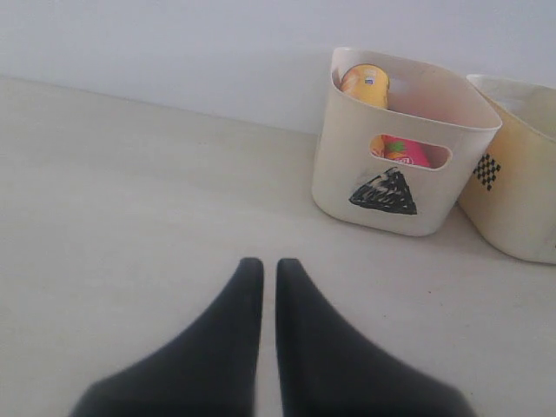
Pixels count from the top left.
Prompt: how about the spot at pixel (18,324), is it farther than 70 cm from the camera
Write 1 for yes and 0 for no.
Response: 0

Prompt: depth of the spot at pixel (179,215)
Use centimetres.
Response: Roughly 44.3 cm from the viewpoint.

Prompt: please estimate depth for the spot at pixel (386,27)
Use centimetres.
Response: Somewhere near 59.1 cm.

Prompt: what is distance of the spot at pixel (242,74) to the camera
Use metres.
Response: About 0.637 m from the camera.

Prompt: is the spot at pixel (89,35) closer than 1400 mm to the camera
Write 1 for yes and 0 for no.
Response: 1

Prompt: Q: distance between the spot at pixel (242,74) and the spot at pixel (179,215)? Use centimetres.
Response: It's about 28.1 cm.

